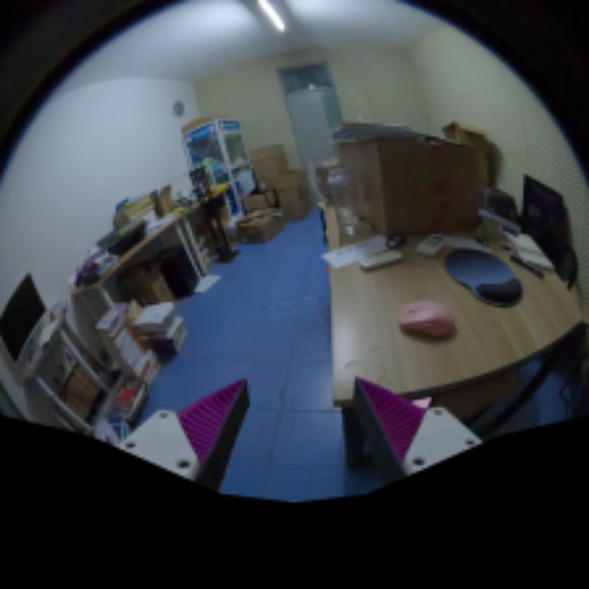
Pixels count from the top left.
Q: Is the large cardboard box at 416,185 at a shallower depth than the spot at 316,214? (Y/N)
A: Y
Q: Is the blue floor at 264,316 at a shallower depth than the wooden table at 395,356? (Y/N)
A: N
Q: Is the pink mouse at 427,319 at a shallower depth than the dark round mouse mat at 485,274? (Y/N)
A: Y
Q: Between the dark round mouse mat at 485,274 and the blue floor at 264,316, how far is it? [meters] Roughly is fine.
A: 1.42
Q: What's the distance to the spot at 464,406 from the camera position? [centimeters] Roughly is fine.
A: 41
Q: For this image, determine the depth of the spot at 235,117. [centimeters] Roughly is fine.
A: 300
